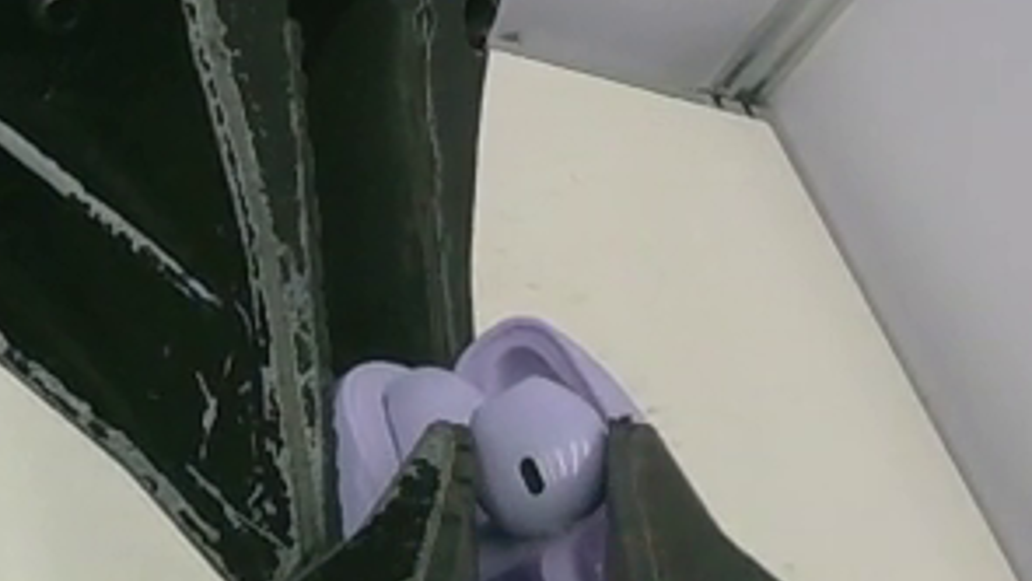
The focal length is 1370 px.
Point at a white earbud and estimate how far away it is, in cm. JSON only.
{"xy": [540, 439], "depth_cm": 14.2}
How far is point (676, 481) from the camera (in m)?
0.12
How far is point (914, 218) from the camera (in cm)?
88.1
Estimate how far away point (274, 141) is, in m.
0.16
